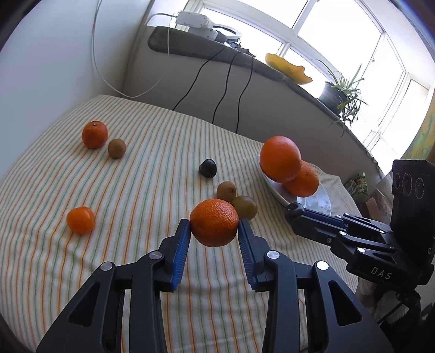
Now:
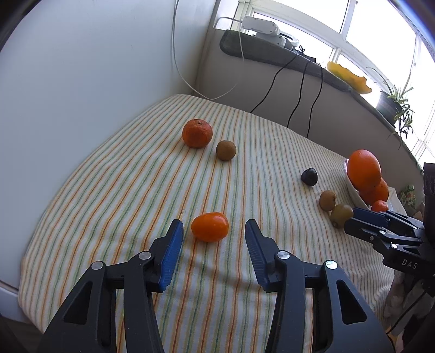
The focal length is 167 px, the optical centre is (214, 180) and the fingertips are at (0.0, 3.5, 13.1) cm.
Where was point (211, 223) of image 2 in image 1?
[77, 216]
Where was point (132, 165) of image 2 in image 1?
[40, 168]
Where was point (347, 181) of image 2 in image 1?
[261, 170]
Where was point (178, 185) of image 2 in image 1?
[68, 185]
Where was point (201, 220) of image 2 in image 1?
[71, 213]
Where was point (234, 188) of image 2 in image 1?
[114, 184]
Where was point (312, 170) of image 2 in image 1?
[209, 161]
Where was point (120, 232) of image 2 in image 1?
[24, 225]
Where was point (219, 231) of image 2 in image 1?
[83, 224]
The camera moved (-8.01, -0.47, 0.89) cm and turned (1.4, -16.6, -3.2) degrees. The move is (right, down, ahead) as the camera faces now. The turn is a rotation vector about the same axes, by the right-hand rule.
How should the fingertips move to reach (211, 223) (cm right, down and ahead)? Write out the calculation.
Same point in image 1: (77, 216)
Lens distortion: too large to triangulate
Estimated depth ≈ 12.0 cm
Right of the camera = (x - centre x) * depth / focal length = (211 - 214) * 12.0 / 167 = -0.2 cm
Down from the camera = (y - centre y) * depth / focal length = (223 - 180) * 12.0 / 167 = 3.1 cm
From the fingertips = (right, down, depth) - fingertips = (-0.2, 3.1, 12.0) - (0.0, 3.5, 13.1) = (-0.2, -0.4, -1.1) cm
Between the fingers? yes
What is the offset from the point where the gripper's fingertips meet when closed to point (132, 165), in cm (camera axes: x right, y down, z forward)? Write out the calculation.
Same point in image 1: (40, 168)
Lens distortion: too large to triangulate
Estimated depth ≈ 16.4 cm
Right of the camera ≈ -8.8 cm
Down from the camera ≈ -1.6 cm
From the fingertips = (right, down, depth) - fingertips = (-8.8, -1.6, 16.4) - (0.0, 3.5, 13.1) = (-8.8, -5.1, 3.3) cm
Between the fingers? no
